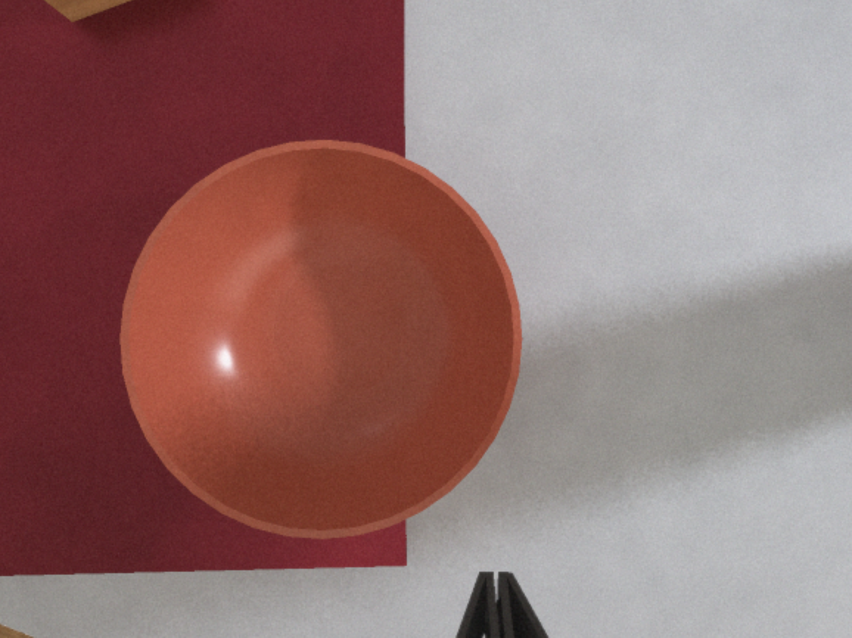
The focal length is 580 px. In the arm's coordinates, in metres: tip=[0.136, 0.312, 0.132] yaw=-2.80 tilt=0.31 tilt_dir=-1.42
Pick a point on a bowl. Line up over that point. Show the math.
Bowl: pixel (320, 339)
Going straight down, the gripper lands at: (463, 477)
Gap right in the image ≈ -0.057 m
Gap up in the image ≈ 0.046 m
Image right, in the arm's axes = (cos(yaw), sin(yaw)) = (cos(-2.80), sin(-2.80)) = (-0.942, -0.335)
Image up, in the arm's axes = (-sin(yaw), cos(yaw)) = (0.335, -0.942)
Move = gap right × image right + gap up × image up = -0.057 × (-0.942, -0.335) + 0.046 × (0.335, -0.942) = (0.069, -0.024) m
New position = tip + move = (0.136, 0.312) + (0.069, -0.024) = (0.205, 0.288) m
Length of the move = √(0.069² + (-0.024)²) = 0.073 m
Lined up already (within 0.02 m)? 0.073 ≥ 0.02, so no
